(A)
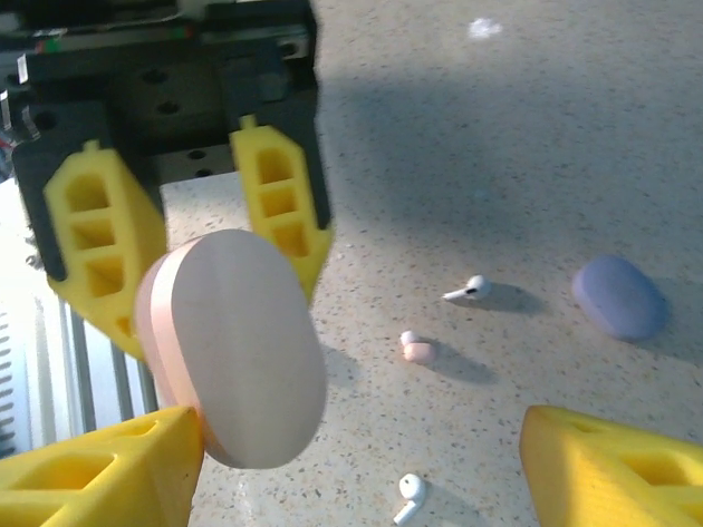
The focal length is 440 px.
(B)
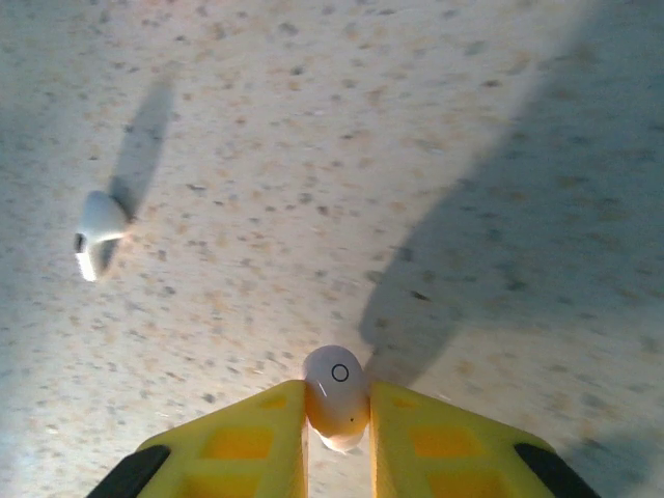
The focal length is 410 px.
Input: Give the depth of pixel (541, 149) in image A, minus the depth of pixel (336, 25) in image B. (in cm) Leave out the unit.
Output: 25.3
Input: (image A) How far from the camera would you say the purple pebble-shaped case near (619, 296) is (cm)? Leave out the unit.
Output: 27.9
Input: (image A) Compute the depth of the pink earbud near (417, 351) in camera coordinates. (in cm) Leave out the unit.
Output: 29.7
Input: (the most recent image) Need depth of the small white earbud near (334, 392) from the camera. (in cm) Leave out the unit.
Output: 8.9
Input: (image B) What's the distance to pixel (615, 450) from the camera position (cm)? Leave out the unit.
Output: 8.2
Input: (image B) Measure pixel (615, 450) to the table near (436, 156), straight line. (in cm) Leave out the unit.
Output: 7.2
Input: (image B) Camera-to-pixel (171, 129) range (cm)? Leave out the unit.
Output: 12.2
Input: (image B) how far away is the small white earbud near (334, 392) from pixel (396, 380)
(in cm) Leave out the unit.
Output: 2.0
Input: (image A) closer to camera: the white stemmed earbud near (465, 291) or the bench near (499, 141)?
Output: white stemmed earbud
